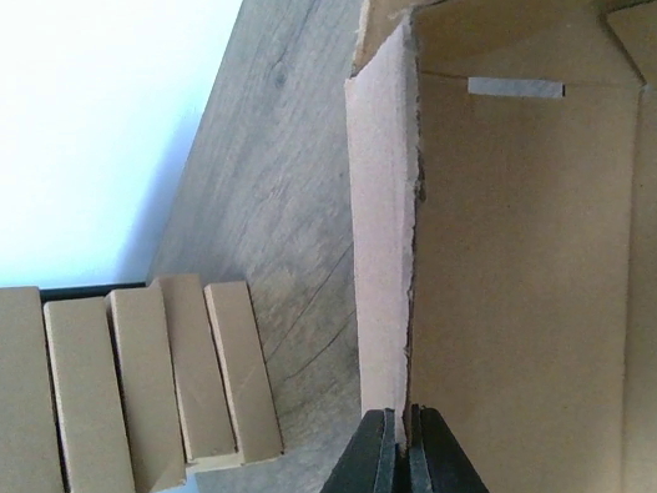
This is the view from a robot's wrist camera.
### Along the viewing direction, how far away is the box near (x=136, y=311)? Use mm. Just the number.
321

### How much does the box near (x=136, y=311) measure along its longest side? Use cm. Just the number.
13.0

